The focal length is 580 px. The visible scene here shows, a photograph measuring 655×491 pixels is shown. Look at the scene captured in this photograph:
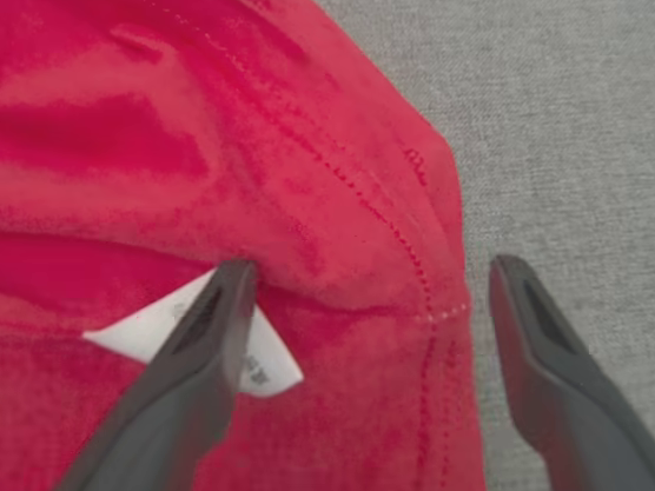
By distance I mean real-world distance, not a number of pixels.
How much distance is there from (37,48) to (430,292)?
3.92 inches

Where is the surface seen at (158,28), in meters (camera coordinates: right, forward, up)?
(-0.037, 0.124, 0.047)

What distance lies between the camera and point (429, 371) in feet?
0.404

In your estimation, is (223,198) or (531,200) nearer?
(223,198)

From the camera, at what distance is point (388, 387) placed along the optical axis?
0.404 feet

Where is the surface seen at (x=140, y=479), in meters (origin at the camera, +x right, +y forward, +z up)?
(-0.021, 0.069, -0.026)

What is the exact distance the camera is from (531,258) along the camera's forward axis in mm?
136

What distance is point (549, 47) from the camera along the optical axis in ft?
0.471

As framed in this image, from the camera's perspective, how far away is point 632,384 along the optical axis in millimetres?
133

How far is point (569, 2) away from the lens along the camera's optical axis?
5.75 inches

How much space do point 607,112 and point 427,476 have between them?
96 millimetres

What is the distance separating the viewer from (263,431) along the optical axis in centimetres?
12.3

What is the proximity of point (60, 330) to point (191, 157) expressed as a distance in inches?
1.67

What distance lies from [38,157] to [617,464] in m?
0.122

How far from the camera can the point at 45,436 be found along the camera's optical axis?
0.390ft

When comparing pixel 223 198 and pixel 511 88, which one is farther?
pixel 511 88

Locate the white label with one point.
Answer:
(146, 330)
